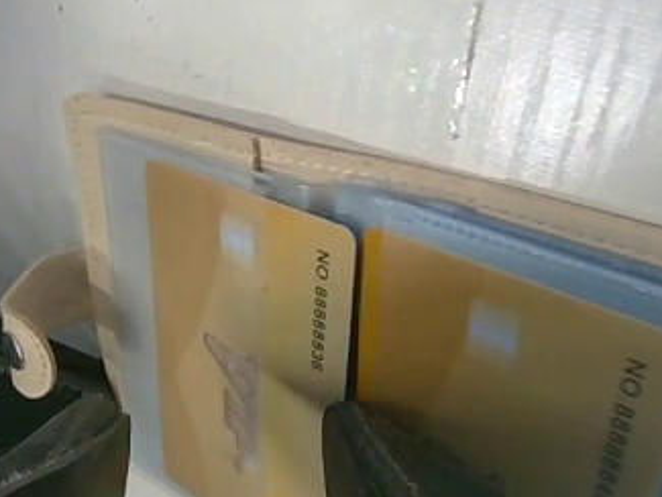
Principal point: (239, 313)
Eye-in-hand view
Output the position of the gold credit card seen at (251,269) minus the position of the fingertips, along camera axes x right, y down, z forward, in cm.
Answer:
[0.5, -2.7, 0.8]
